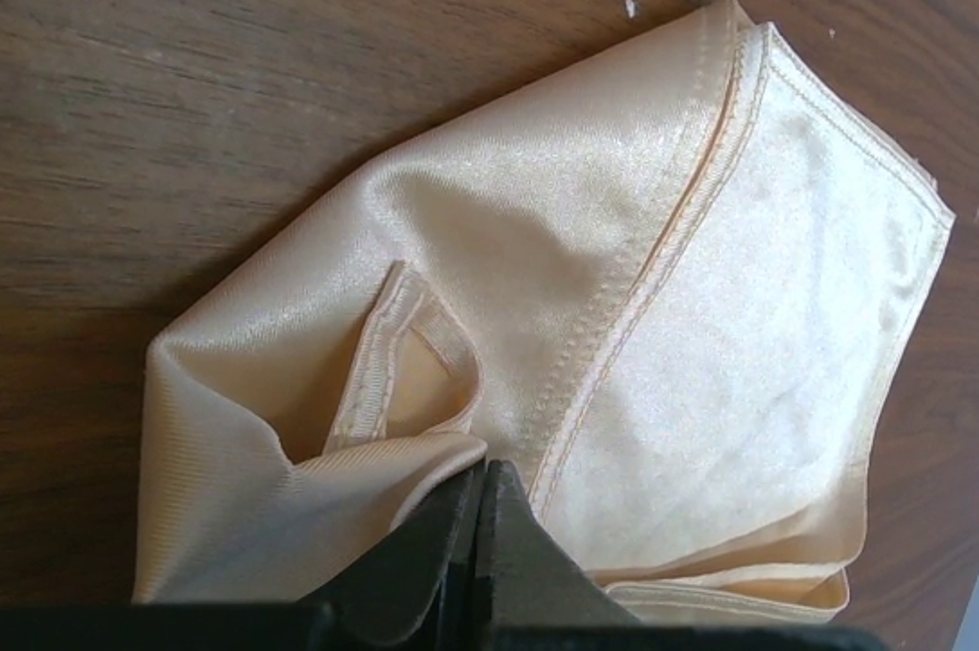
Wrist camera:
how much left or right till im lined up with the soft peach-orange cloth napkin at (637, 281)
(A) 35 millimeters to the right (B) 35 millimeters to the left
A
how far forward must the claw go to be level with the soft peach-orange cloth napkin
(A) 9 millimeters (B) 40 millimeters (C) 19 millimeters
B
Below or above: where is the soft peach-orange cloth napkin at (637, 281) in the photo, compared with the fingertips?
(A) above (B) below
A
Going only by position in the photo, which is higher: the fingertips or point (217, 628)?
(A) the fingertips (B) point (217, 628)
A
